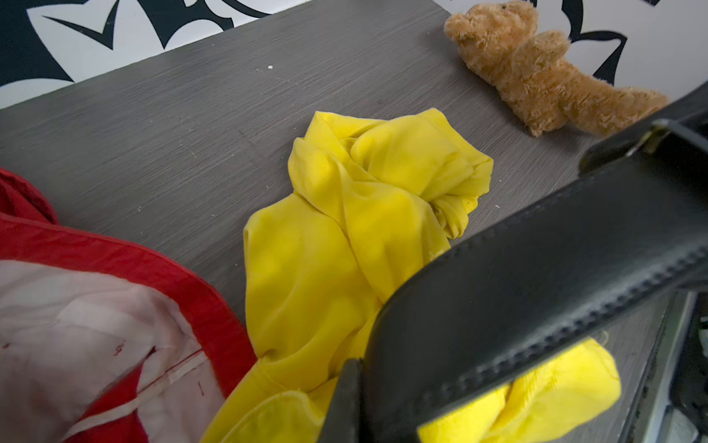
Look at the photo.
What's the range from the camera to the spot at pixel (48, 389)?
It's roughly 202 millimetres from the lens.
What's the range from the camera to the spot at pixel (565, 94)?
It's roughly 372 millimetres from the lens.
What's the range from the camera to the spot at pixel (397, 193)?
It's roughly 238 millimetres from the lens.
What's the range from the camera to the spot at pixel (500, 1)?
It's roughly 528 millimetres from the lens.
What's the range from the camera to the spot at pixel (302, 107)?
It's roughly 407 millimetres from the lens.
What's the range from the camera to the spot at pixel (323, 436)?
It's roughly 68 millimetres from the lens.
